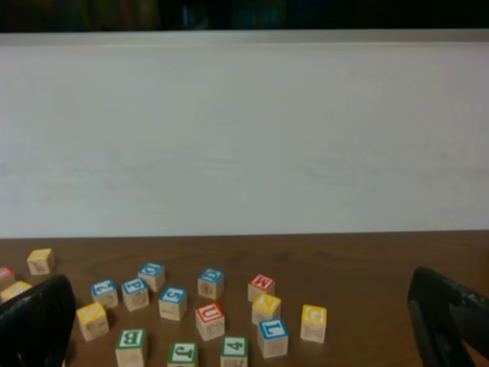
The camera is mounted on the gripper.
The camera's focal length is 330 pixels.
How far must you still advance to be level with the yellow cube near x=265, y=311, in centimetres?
Still 25.0 centimetres.
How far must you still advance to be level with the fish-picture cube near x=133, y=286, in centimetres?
Still 29.4 centimetres.
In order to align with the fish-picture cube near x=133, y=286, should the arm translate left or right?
The answer is left.
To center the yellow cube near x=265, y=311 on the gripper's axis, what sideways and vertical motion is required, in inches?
Aligning the claw with the yellow cube near x=265, y=311 in the tool frame takes 1.5 inches to the right and 10.3 inches down.
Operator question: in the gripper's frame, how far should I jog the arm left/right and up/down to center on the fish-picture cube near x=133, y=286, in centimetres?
It's 14.5 centimetres to the left and 26.1 centimetres down.
